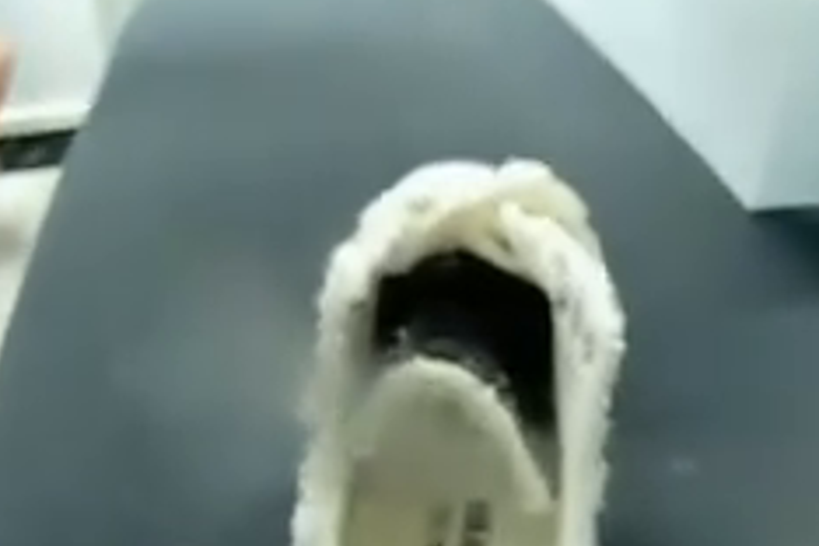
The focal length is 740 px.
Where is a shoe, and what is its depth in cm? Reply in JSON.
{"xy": [474, 327], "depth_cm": 22.9}
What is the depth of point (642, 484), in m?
0.276
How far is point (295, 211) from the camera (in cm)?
36.8
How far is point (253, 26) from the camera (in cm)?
53.3
